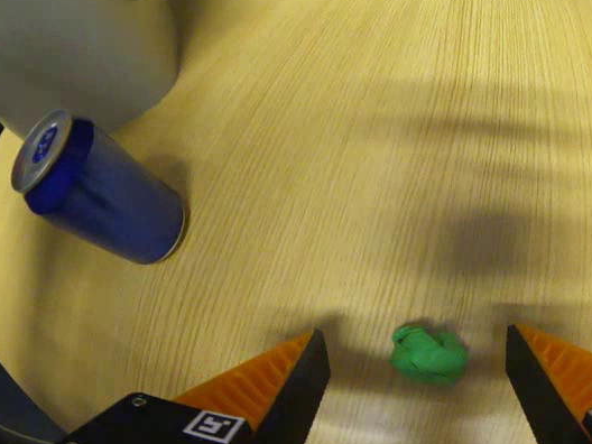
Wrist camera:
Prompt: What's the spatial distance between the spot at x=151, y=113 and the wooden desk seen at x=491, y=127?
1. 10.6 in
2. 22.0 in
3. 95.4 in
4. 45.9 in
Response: 1. 10.6 in

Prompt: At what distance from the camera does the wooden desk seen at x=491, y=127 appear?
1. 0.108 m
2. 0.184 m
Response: 2. 0.184 m

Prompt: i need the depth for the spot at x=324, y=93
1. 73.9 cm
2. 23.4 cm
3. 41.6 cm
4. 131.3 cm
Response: 2. 23.4 cm

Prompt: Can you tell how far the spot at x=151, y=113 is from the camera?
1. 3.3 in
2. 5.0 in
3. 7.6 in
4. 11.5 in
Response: 4. 11.5 in

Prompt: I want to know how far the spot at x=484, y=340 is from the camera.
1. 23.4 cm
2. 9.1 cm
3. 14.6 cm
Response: 3. 14.6 cm

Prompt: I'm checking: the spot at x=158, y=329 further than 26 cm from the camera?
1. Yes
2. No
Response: 2. No

